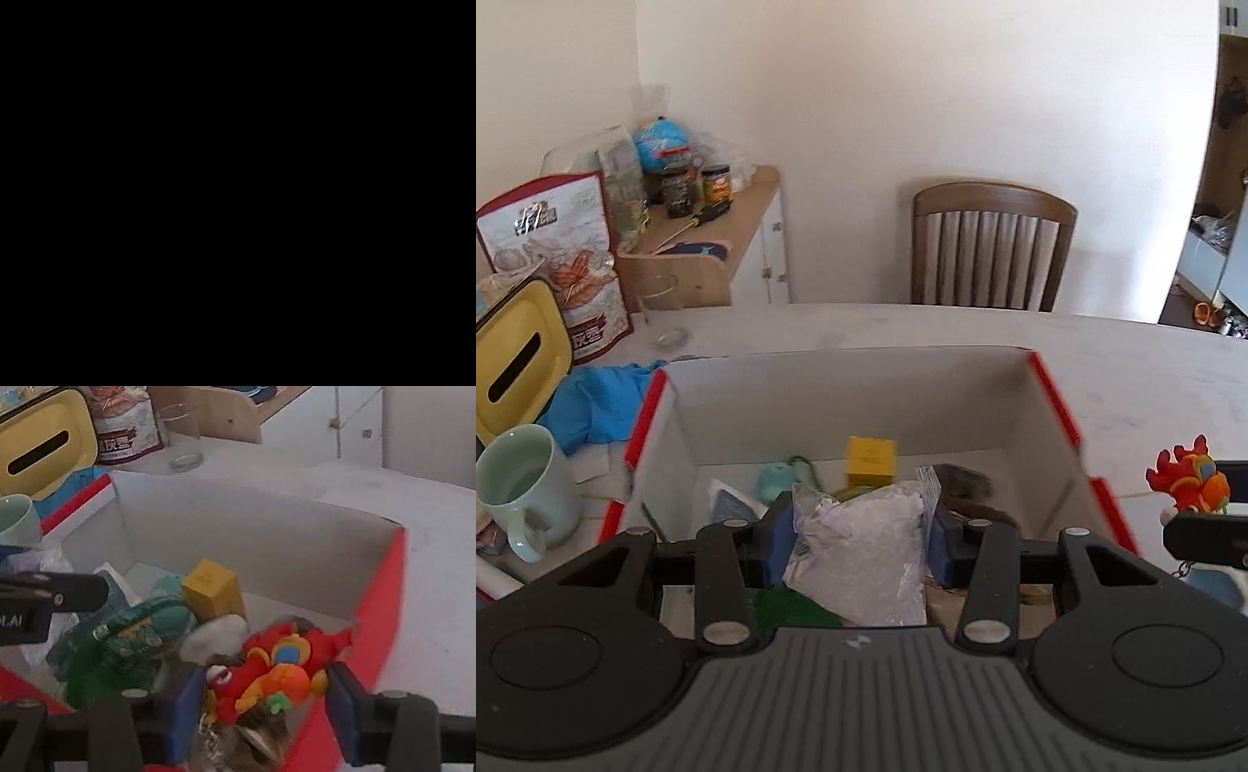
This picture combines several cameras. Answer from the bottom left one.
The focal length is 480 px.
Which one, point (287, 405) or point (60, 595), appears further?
point (287, 405)

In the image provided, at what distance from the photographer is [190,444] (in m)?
0.64

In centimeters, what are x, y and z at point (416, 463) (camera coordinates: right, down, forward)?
(47.1, -30.6, 121.5)

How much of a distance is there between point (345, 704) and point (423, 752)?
0.113ft

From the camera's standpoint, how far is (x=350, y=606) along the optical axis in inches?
14.91

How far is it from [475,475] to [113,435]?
3.017 feet

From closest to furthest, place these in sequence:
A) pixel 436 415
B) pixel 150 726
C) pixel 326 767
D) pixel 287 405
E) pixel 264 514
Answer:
pixel 150 726, pixel 326 767, pixel 264 514, pixel 287 405, pixel 436 415

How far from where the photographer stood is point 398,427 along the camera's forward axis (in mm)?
1180

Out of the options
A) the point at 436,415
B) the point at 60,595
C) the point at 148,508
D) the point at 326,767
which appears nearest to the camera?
the point at 60,595

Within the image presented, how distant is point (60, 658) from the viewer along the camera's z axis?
354 mm

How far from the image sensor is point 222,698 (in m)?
0.14

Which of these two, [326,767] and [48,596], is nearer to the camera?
[48,596]

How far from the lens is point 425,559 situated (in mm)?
444

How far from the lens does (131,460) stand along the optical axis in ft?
2.28

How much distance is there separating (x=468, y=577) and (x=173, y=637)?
10.63 inches

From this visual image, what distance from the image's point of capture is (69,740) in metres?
0.09

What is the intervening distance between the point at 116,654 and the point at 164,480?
0.16 m

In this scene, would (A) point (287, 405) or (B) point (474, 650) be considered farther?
(A) point (287, 405)

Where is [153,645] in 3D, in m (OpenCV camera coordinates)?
(-0.060, 0.047, 0.343)

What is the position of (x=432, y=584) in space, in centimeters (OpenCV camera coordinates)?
(17.5, 0.6, 41.8)

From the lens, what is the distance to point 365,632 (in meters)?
0.28

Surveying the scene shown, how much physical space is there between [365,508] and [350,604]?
181 mm

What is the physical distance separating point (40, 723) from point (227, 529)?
332 millimetres
